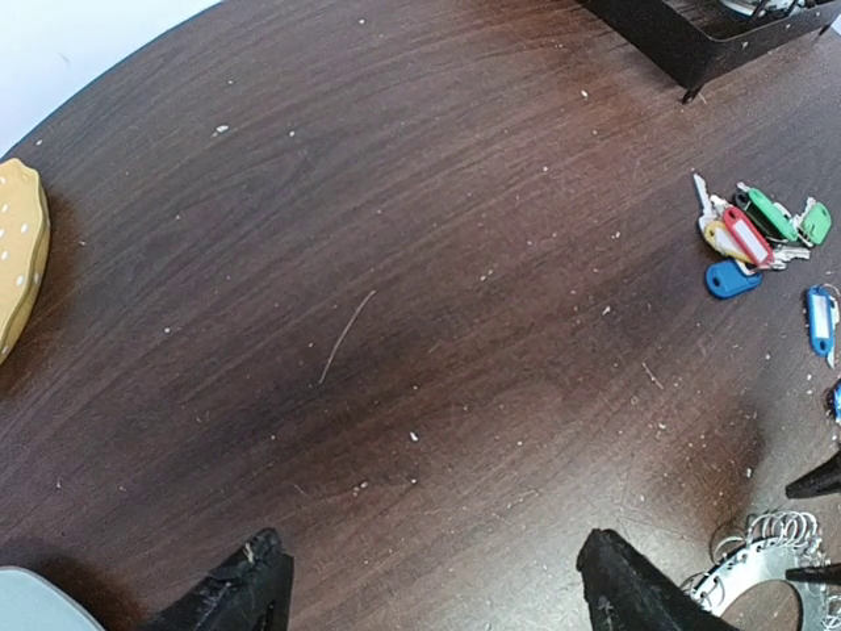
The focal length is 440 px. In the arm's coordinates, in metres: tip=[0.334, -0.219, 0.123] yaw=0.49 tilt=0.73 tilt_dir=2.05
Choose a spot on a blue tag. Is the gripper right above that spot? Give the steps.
Blue tag: at (728, 281)
Spot straight below the gripper: (438, 505)
Gap right in the image ≈ 0.178 m
Gap up in the image ≈ 0.117 m
Image right, in the arm's axes = (cos(yaw), sin(yaw)) = (cos(0.49), sin(0.49)) = (0.882, 0.471)
Image up, in the arm's axes = (-sin(yaw), cos(yaw)) = (-0.471, 0.882)
Move = gap right × image right + gap up × image up = 0.178 × (0.882, 0.471) + 0.117 × (-0.471, 0.882) = (0.102, 0.187) m
New position = tip + move = (0.334, -0.219) + (0.102, 0.187) = (0.436, -0.032) m
Length of the move = √(0.102² + 0.187²) = 0.213 m
Lined up (within 0.02 m)? 0.213 ≥ 0.02, so no
